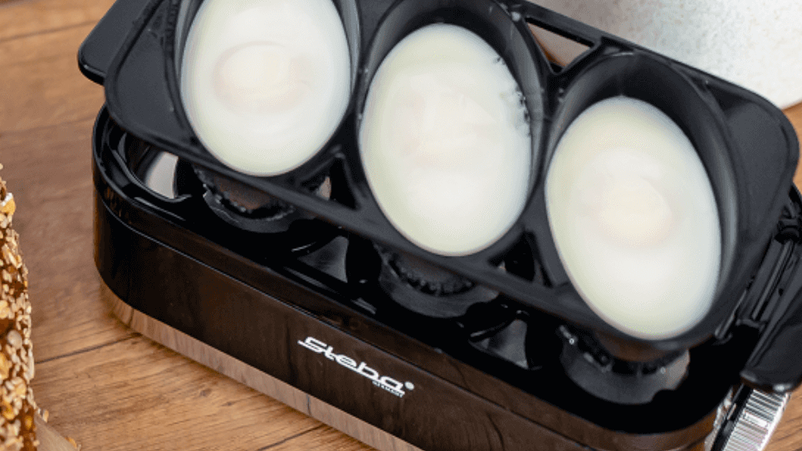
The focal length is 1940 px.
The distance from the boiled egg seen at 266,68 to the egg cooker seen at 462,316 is 7.9 cm.
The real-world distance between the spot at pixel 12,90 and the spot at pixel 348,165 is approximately 15.8 cm.
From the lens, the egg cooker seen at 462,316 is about 48.1 cm away.
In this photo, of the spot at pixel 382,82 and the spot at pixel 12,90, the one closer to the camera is the spot at pixel 382,82.
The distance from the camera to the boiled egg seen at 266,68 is 49.0 cm.
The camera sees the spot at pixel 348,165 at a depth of 46.9 cm.
